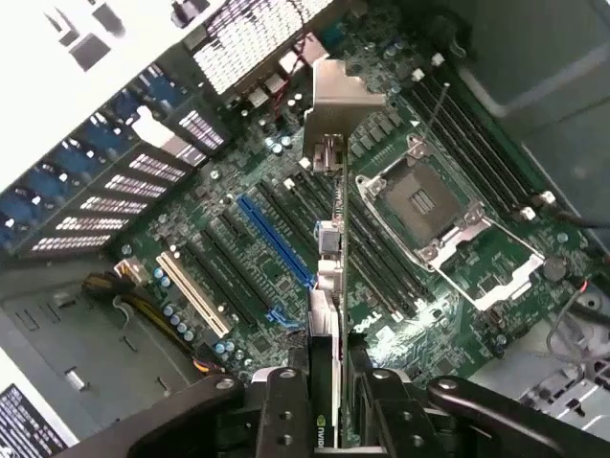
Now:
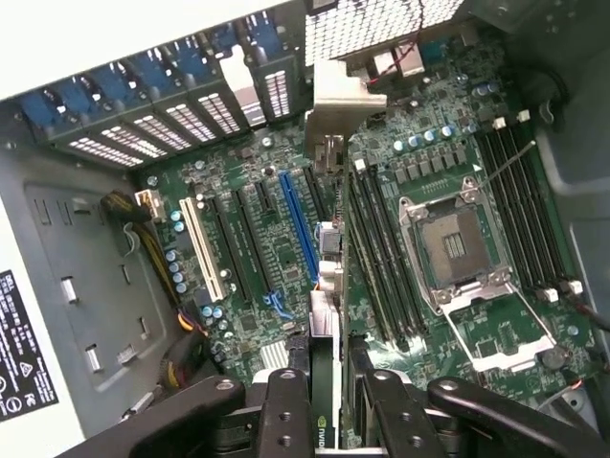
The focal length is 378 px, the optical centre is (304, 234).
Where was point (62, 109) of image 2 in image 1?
[11, 223]
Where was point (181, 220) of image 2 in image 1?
[165, 275]
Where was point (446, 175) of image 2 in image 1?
[390, 141]
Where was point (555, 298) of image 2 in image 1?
[533, 215]
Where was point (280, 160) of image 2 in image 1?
[233, 186]
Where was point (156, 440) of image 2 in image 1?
on the gripper
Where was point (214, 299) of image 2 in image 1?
[221, 335]
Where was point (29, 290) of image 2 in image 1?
[35, 394]
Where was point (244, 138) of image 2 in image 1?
[193, 179]
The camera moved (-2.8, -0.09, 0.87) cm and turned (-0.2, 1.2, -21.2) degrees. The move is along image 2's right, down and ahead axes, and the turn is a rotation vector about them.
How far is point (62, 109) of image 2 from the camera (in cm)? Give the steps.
Same point in image 1: (11, 223)
Lens distortion: small
With the camera's turn undone = (11, 223) rotated by (0.2, -1.2, 21.2) degrees = (23, 113)
Disparity in x = 23 - 62 = -39 px
Pixels from centre = 23 - 304 = -281 px
Depth = (focal length * move right - pixels from centre * move ahead) / disparity = (378 * (-2.8) - (-281) * 0.87) / (-39) = (-1058.4 - (-244.47)) / (-39) = -813.93 / (-39) = 20.9 cm
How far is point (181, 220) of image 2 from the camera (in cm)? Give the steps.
Same point in image 1: (165, 275)
Lens distortion: small
With the camera's turn undone = (165, 275) rotated by (0.2, -1.2, 21.2) degrees = (151, 219)
Disparity in x = 151 - 181 = -30 px
Pixels from centre = 151 - 304 = -153 px
Depth = (focal length * move right - pixels from centre * move ahead) / disparity = (378 * (-2.8) - (-153) * 0.87) / (-30) = (-1058.4 - (-133.11)) / (-30) = -925.29 / (-30) = 30.8 cm
